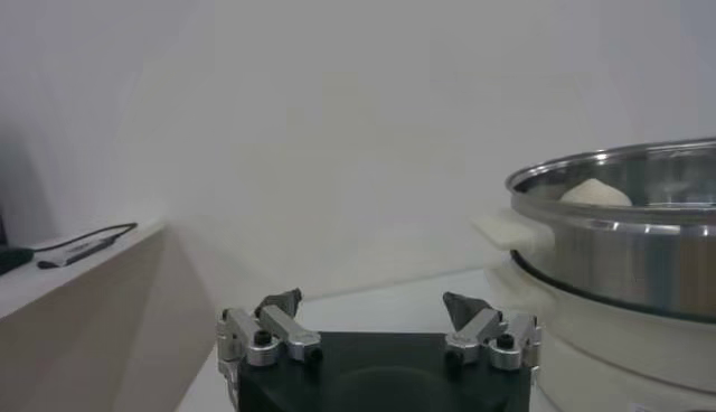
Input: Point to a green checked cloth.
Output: not in frame
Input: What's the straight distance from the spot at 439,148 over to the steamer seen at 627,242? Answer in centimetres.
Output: 42.5 cm
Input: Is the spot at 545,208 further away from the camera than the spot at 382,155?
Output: no
